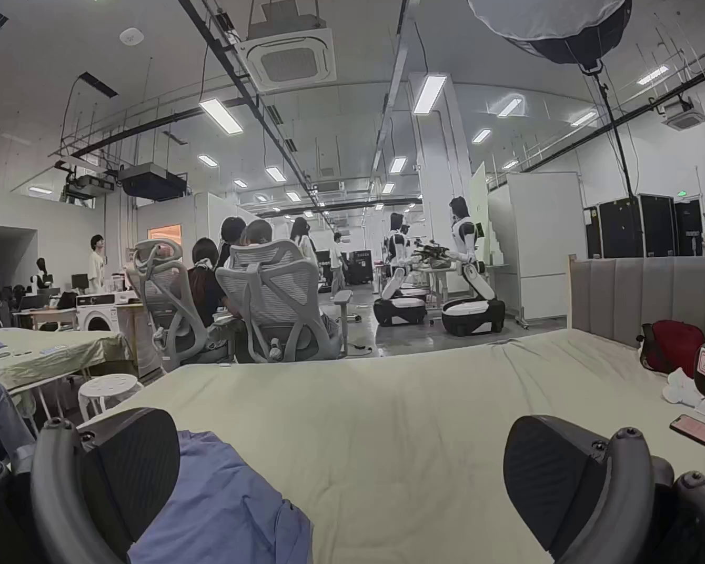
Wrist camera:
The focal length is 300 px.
What's farther from the viewpoint: the spot at pixel (483, 215) or the spot at pixel (389, 382)?
=> the spot at pixel (483, 215)
So how far away from us is the spot at pixel (478, 33) in this picture?
=> 13.1 feet
In this picture, how far from the camera is the spot at pixel (473, 78)?
=> 18.4 feet
Next, the distance between the spot at pixel (449, 166) and the spot at pixel (276, 123).
=> 14.9 feet
the depth at the spot at pixel (449, 166)?
=> 19.4 feet
How far is the spot at pixel (389, 382) located from the spot at pixel (463, 226)?
=> 8.2 feet
Could you check if the spot at pixel (276, 123) is closer to the camera than 16 feet? Write 1 for yes and 0 for no.
=> 0
Find the depth of the spot at pixel (463, 226).
=> 10.1 feet
